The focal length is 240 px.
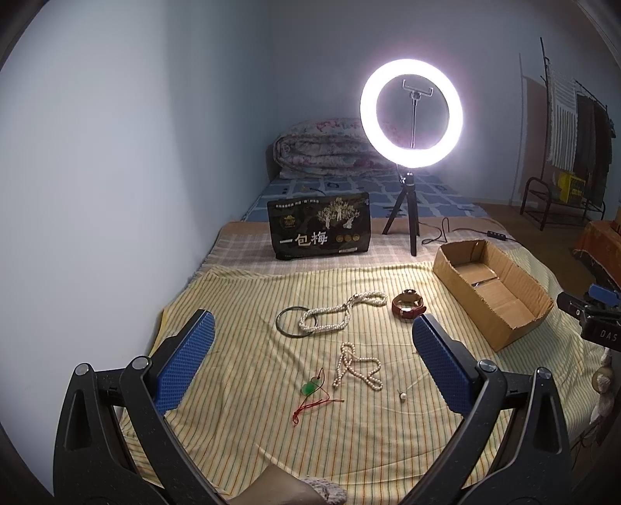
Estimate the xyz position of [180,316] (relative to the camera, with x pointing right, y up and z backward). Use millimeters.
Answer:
(-252, -138, -399)

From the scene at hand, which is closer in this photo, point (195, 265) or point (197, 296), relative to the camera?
point (197, 296)

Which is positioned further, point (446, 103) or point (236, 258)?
point (236, 258)

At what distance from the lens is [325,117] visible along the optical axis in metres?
1.54

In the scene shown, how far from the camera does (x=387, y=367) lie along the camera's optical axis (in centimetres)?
30.9

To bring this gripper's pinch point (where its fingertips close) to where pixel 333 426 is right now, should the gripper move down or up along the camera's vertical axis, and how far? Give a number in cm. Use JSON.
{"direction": "down", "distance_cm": 19.5}

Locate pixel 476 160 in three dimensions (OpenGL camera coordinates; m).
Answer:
(1.434, 0.729, -1.616)

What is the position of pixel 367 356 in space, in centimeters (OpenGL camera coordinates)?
(8.6, -17.0, -33.1)

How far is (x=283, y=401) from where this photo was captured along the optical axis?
27.3cm

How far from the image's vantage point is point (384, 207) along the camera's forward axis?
0.89 metres

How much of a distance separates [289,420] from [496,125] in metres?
2.37

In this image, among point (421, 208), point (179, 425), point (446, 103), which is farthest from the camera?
point (421, 208)

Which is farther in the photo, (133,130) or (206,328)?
(133,130)

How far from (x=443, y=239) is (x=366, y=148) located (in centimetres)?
78.2

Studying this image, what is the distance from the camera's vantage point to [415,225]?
56.6 centimetres

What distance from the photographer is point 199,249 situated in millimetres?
579

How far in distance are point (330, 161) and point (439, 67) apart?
1268mm

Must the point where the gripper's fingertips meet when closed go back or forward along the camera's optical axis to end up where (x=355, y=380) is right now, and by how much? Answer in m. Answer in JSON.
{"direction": "forward", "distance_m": 0.168}

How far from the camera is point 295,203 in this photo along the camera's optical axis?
0.53 metres

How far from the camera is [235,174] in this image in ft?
2.67

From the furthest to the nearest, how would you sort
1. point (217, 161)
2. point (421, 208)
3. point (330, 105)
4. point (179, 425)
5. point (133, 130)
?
point (330, 105) → point (421, 208) → point (217, 161) → point (133, 130) → point (179, 425)

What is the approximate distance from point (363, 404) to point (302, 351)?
12.8 centimetres

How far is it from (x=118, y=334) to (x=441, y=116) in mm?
783

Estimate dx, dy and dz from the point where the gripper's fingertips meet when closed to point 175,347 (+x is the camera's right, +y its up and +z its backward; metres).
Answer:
(-0.050, -0.003, 0.058)

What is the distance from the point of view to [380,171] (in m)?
1.28

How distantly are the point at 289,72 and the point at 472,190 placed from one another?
1800 millimetres

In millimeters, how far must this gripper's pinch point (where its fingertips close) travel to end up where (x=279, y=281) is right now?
373
